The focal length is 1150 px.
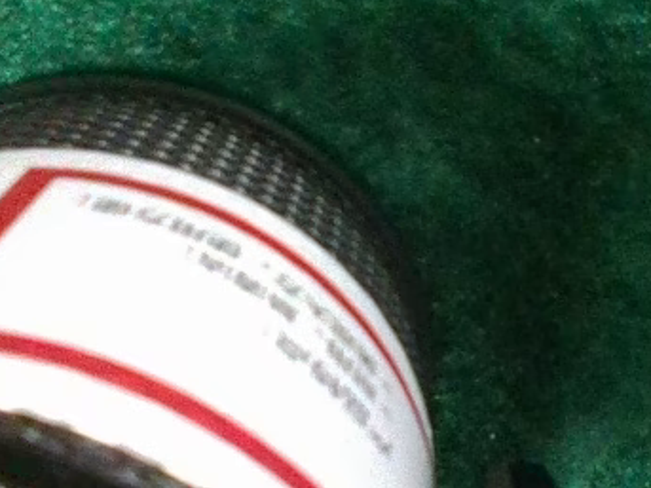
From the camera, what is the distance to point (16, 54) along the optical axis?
0.153 m

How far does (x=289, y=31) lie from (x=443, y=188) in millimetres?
29

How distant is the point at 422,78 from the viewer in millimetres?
150

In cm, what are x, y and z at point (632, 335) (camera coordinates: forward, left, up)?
(16.1, -4.4, -1.3)

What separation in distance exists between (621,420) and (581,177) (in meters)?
0.038

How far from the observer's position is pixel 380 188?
156mm

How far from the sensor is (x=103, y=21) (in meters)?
0.150

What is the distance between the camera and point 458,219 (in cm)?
15.7

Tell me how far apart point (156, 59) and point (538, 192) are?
53 mm

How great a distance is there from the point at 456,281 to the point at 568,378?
0.022 metres

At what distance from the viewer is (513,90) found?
5.91 inches

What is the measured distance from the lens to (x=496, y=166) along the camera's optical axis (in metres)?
0.154

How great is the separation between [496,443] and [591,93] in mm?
54

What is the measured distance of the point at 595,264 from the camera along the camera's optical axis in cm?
15.8

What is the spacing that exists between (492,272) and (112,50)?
2.31 inches

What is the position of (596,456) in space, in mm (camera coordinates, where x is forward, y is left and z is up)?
(168, -40, -31)

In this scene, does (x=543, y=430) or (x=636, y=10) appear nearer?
(x=636, y=10)

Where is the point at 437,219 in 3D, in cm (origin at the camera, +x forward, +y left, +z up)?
(15.7, -1.5, 0.3)

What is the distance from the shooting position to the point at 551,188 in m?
0.154
